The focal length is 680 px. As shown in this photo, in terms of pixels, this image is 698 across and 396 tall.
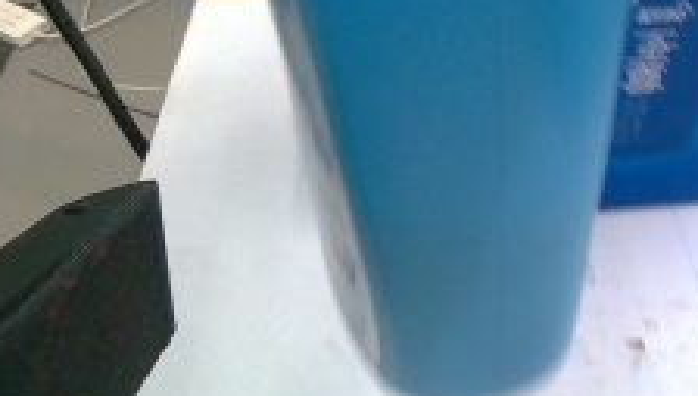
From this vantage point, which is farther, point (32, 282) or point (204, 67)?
point (204, 67)

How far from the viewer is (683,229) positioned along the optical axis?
1.128 feet

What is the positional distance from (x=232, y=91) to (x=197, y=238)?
118 mm

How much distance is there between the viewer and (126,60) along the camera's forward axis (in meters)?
1.639

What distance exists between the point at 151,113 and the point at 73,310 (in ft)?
4.910

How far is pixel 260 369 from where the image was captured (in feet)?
1.062

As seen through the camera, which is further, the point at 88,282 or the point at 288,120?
the point at 288,120

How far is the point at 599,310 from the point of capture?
0.320 metres

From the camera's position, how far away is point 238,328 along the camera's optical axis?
339mm

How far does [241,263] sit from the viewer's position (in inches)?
14.31

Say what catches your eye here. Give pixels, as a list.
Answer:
- bottle [456, 73]

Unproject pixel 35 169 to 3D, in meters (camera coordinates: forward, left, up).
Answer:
(1.395, 0.604, 0.057)

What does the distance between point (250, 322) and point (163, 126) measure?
0.521 ft

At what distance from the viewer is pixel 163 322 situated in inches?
3.78

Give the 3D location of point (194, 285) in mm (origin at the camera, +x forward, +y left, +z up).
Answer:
(357, 77, -44)

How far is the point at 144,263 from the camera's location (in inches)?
3.52

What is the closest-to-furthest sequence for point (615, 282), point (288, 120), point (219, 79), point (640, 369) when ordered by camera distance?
point (640, 369)
point (615, 282)
point (288, 120)
point (219, 79)
